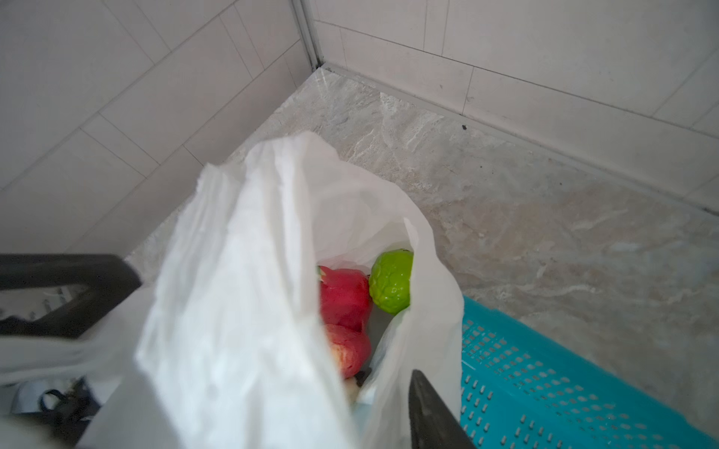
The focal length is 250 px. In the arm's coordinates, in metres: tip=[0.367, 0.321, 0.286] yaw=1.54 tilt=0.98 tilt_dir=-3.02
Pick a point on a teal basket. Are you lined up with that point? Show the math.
Teal basket: at (540, 399)
Where the gripper would land if lowered vertically: (390, 383)
Gap right in the image ≈ 0.156 m
Gap up in the image ≈ -0.015 m
Image right, in the arm's axes = (cos(yaw), sin(yaw)) = (cos(1.54), sin(1.54)) = (0.031, 1.000)
Image up, in the arm's axes = (-sin(yaw), cos(yaw)) = (-1.000, 0.031)
Move = gap right × image right + gap up × image up = 0.156 × (0.031, 1.000) + (-0.015) × (-1.000, 0.031) = (0.020, 0.156) m
New position = tip + move = (0.367, 0.321) + (0.020, 0.156) = (0.387, 0.477) m
Distance to move = √(0.020² + 0.156²) = 0.157 m
Lined up (within 0.02 m)? 0.157 ≥ 0.02, so no
